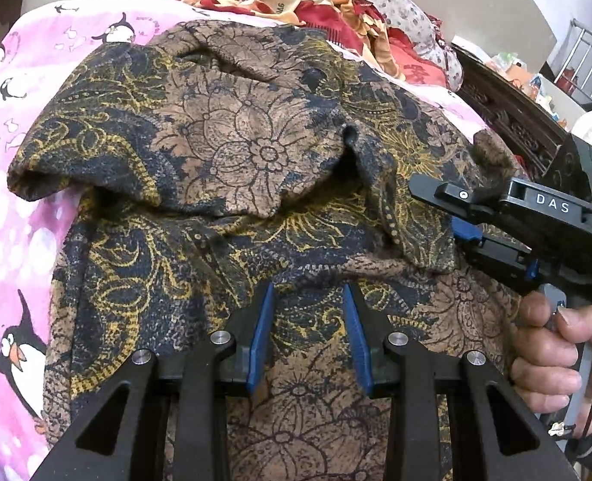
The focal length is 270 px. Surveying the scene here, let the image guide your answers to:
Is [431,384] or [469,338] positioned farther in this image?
[469,338]

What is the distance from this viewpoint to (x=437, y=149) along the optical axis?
266 millimetres

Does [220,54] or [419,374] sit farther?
[220,54]

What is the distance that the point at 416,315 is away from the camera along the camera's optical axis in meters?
0.131

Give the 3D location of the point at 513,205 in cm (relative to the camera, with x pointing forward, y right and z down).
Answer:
(9.7, 10.7, -1.6)

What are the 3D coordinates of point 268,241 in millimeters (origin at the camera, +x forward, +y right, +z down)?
(133, -14, 0)

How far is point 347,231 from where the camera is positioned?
149mm

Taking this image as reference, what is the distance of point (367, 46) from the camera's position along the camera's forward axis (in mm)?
648

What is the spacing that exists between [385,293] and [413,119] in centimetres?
23.4

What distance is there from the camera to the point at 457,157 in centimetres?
27.6

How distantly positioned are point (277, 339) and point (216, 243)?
0.052m

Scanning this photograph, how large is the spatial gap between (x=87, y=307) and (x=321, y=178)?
13.9 cm

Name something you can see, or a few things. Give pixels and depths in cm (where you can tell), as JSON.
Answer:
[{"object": "dark carved wooden headboard", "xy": [512, 117], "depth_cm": 83.6}, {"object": "pink penguin bedsheet", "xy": [5, 220]}]

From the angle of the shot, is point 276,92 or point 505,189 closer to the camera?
point 505,189

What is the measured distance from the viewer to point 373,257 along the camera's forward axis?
14.0 cm

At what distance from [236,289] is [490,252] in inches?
6.67

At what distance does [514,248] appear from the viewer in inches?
5.54

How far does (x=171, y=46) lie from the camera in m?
0.159
